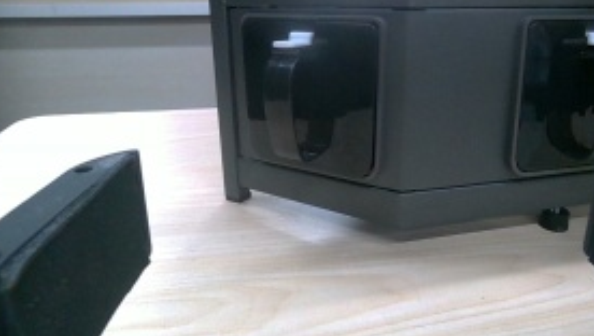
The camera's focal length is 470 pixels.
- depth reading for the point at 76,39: 149.0 cm
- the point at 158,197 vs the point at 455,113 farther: the point at 158,197
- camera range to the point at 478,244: 26.6 cm
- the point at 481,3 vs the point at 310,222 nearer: the point at 481,3
